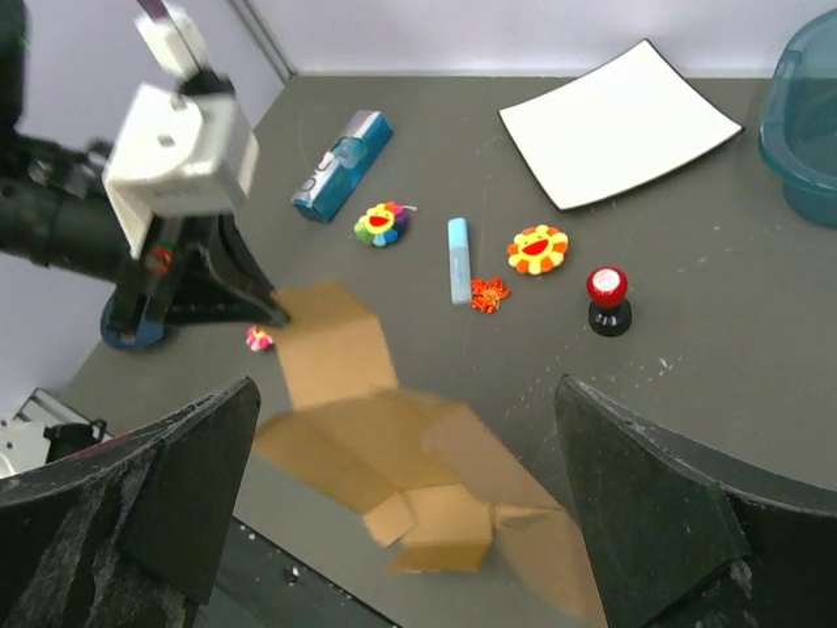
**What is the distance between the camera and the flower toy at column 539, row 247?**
Around 57.1 cm.

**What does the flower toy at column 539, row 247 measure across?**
Around 6.7 cm.

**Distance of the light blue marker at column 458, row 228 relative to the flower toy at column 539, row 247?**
Around 10.8 cm.

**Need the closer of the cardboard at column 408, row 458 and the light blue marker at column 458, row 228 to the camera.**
The cardboard.

